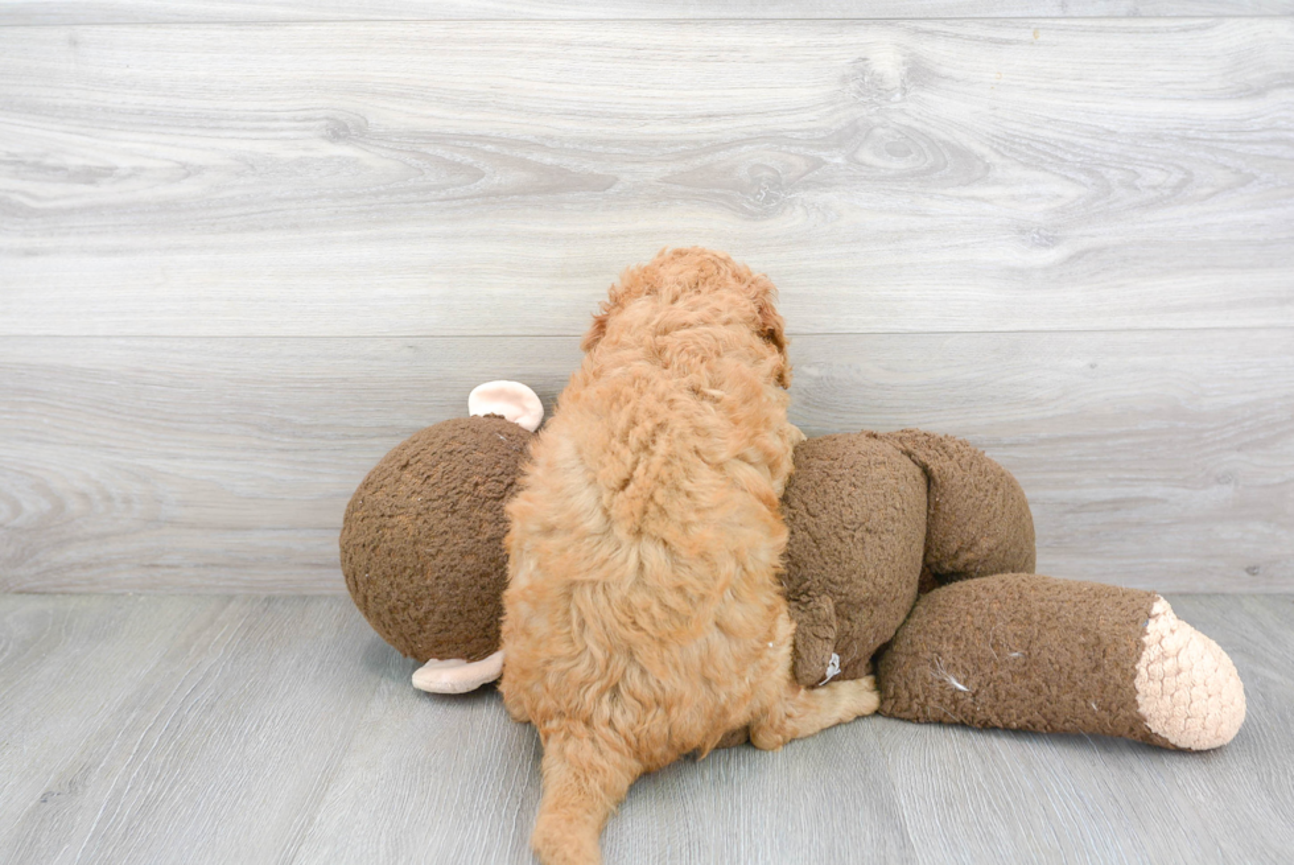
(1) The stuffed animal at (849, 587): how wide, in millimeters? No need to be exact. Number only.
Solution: 200
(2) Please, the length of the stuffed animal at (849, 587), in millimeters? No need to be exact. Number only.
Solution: 560
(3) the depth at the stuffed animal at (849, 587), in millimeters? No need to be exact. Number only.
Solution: 759
